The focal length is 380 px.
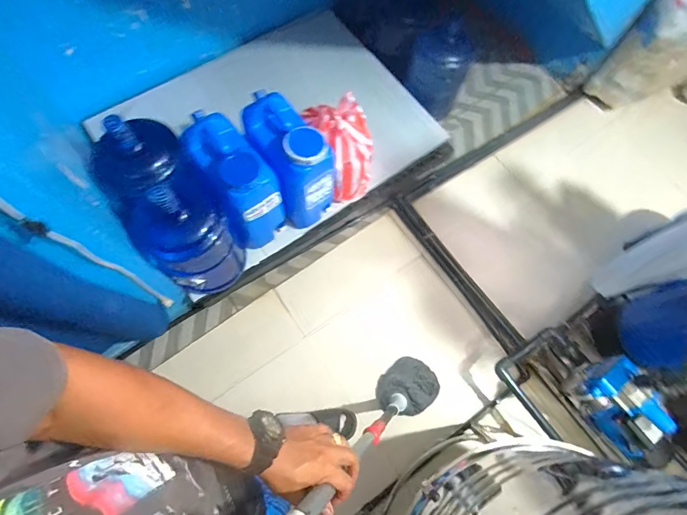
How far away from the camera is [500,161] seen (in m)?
1.840

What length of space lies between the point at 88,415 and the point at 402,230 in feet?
4.858

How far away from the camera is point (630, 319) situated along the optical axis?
138.1cm

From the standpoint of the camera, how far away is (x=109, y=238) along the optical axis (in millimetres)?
973

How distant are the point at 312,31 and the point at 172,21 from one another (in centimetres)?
58.9

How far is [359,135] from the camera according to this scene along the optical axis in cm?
136.6

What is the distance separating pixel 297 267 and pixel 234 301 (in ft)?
0.968

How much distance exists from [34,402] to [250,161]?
0.880m

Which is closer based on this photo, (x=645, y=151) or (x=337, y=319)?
(x=337, y=319)

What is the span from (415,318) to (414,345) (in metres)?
0.114

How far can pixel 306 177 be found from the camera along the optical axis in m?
1.187

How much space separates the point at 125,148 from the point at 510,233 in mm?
1629

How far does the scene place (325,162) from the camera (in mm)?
1168

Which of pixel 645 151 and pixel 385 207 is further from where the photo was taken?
pixel 645 151

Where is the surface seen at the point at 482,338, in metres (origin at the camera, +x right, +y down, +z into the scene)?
(0.580, 0.337, 1.606)

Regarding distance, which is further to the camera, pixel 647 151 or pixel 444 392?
pixel 647 151

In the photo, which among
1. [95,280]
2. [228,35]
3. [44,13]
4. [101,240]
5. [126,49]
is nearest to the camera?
[101,240]

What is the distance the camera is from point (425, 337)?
5.324 ft

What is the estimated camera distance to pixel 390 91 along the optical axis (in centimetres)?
178.0

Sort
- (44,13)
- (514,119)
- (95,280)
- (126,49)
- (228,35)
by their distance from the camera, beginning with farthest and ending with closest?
(514,119), (228,35), (126,49), (44,13), (95,280)

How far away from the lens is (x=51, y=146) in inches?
41.21

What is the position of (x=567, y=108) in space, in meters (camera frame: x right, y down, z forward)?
(1.147, -0.766, 1.972)

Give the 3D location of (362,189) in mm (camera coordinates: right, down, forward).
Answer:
(77, -281, 1579)
